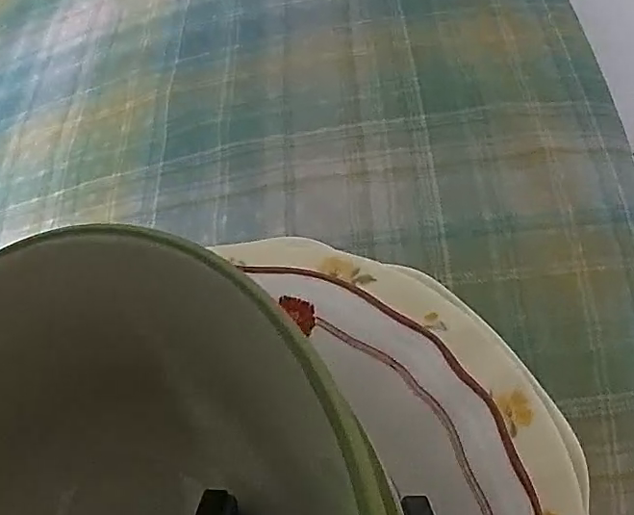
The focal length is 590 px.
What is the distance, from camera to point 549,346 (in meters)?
0.191

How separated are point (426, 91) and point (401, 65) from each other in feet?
0.069

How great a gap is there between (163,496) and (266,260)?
83mm

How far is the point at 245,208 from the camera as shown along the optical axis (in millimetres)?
247

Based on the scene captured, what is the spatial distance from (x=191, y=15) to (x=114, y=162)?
108 millimetres

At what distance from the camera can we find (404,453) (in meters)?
0.141

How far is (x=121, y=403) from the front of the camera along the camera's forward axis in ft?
0.381

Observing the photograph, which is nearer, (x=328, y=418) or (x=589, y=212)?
(x=328, y=418)

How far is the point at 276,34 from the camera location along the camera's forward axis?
0.973 feet

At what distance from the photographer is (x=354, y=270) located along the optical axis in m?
0.173

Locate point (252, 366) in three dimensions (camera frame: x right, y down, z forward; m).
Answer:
(-0.009, 0.016, 0.086)

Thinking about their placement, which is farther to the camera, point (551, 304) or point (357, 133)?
point (357, 133)

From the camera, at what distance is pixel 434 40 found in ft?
0.885

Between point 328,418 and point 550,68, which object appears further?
point 550,68

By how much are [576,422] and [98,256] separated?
156 mm

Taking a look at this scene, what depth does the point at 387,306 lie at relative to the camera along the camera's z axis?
0.158m

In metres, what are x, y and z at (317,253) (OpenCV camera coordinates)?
(0.000, -0.001, 0.182)

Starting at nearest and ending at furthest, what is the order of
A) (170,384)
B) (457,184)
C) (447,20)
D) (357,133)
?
(170,384), (457,184), (357,133), (447,20)

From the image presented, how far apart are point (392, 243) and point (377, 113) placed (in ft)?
0.217

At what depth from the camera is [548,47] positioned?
0.254 metres

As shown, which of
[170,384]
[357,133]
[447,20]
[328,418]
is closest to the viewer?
[328,418]

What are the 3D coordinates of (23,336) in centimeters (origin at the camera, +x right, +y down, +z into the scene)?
(-5.9, 1.4, 10.9)

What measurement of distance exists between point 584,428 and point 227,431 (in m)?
0.127
